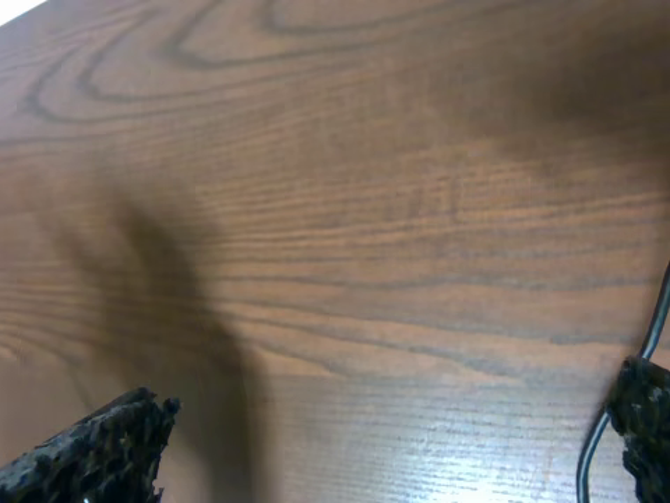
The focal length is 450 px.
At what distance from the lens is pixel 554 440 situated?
211 millimetres

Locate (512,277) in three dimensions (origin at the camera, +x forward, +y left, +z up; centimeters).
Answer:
(22.6, -9.2, -1.3)

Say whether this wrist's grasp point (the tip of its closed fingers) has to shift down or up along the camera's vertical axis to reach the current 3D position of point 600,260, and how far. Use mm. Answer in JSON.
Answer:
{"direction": "up", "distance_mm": 30}

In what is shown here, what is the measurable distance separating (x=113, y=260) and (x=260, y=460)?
205 mm

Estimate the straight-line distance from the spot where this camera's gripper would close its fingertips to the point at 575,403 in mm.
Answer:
161

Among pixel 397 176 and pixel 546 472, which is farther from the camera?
pixel 397 176

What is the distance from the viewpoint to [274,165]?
0.309 metres

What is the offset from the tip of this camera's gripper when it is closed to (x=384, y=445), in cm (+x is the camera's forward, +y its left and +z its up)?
(16.1, -2.1, -7.5)

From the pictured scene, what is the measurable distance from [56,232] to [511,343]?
407 millimetres

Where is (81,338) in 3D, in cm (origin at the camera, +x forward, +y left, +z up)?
(40.2, 21.5, -7.4)

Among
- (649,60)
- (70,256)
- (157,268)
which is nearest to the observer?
(649,60)

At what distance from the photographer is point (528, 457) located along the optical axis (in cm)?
21.7

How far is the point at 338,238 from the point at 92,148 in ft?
0.872

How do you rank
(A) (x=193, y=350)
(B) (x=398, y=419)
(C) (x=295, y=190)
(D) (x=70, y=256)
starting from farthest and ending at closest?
1. (D) (x=70, y=256)
2. (A) (x=193, y=350)
3. (C) (x=295, y=190)
4. (B) (x=398, y=419)

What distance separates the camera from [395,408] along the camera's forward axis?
0.833ft

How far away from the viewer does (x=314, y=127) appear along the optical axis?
0.295 meters

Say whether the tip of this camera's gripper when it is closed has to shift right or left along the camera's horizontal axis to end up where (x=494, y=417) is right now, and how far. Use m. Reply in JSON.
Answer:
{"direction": "right", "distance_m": 0.075}

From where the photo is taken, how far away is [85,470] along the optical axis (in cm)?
7.6

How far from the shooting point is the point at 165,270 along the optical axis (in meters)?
0.356

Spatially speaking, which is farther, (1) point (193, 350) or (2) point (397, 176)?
(1) point (193, 350)

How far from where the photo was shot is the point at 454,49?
25.0cm

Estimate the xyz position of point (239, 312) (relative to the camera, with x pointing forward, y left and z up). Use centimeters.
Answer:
(31.6, 6.5, -4.1)

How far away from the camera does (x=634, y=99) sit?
0.203 metres

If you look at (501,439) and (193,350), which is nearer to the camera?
(501,439)

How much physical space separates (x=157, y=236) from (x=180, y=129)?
0.085 metres

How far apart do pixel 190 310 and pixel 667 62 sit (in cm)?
32.4

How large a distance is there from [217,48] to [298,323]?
0.705ft
